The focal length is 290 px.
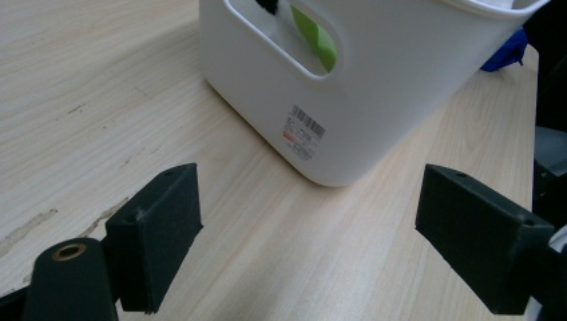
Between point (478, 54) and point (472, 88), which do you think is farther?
point (472, 88)

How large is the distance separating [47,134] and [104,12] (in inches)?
5.71

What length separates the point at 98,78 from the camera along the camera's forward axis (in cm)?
22.7

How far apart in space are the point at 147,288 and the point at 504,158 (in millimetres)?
351

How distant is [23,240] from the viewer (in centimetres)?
15.6

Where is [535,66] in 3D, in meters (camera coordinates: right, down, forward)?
(0.389, -0.146, 0.445)

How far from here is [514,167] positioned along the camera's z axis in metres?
0.294

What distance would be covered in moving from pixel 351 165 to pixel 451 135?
17.1 centimetres

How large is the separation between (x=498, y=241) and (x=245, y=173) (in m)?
0.164

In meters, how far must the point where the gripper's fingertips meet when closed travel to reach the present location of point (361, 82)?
0.063

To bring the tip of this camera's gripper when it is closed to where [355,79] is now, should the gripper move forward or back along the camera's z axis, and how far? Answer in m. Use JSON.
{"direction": "forward", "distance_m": 0.032}

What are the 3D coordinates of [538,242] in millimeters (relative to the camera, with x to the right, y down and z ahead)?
(58, 19, 65)

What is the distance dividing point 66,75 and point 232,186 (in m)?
0.156

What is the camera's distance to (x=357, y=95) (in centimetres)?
15.0

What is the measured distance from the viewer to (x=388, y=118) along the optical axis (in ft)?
0.501

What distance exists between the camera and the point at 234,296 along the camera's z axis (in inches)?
6.54

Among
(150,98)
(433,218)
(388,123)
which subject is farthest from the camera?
(150,98)

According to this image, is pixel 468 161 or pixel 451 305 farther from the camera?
pixel 468 161

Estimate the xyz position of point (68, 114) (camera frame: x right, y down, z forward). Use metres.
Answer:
(-0.152, -0.033, 0.204)

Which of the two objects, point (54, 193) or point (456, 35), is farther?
point (54, 193)

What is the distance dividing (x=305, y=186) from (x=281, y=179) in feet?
0.062

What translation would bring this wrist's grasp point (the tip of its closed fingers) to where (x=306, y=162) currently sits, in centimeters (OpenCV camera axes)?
(0.7, -0.6, 9.2)

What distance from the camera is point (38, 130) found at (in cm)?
19.2

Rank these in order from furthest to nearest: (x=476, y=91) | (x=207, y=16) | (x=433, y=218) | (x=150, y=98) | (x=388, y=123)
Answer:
(x=476, y=91)
(x=150, y=98)
(x=207, y=16)
(x=388, y=123)
(x=433, y=218)

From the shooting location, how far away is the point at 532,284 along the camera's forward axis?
0.067 meters

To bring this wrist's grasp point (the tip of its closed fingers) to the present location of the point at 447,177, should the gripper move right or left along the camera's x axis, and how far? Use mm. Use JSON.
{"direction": "right", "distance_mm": 40}

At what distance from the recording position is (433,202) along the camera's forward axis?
0.092 metres
